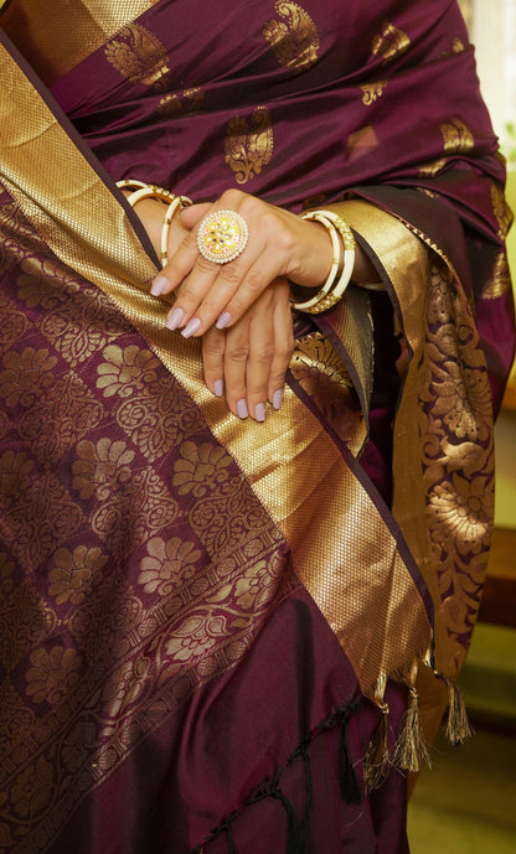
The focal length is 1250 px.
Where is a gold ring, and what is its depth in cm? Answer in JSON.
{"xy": [222, 236], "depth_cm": 90.3}
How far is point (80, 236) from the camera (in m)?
0.92
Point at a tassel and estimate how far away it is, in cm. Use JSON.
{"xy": [377, 743], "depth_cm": 91.5}
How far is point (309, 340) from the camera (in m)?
0.99
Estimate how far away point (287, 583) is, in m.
0.90
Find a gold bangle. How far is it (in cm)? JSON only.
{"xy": [347, 265], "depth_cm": 96.6}
